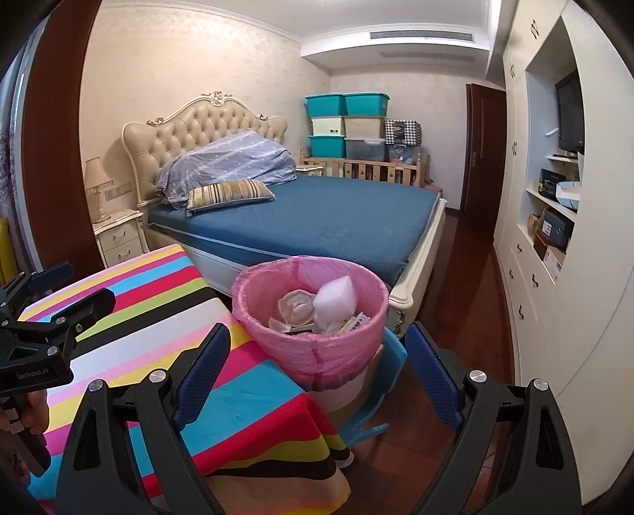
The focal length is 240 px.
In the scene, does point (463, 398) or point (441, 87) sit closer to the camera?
point (463, 398)

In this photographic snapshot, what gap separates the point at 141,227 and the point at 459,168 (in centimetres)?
409.8

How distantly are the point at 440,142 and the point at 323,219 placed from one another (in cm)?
321.6

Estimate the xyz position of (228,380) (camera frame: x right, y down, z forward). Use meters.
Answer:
(-0.108, 0.141, 0.254)

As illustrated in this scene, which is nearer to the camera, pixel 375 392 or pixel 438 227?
pixel 375 392

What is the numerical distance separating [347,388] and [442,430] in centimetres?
71.6

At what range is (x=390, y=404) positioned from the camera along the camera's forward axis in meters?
0.850

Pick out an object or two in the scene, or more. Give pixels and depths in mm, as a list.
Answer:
- trash bin (337, 353): 285 mm
- foam block (335, 297): 424 mm
- blue chair (390, 357): 536 mm
- wad (295, 307): 464 mm

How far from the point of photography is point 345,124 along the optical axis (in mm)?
3040

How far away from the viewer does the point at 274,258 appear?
3.336 feet

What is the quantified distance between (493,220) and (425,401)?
127.85 inches

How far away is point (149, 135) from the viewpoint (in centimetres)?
149.8

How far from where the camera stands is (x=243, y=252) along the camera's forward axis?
3.623 ft

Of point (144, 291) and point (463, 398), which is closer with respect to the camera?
point (463, 398)

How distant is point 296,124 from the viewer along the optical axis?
319.1cm

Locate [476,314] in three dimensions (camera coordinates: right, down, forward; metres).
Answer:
(1.064, 0.351, 1.388)

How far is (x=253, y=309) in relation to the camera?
394mm

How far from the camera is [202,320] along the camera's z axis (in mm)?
346
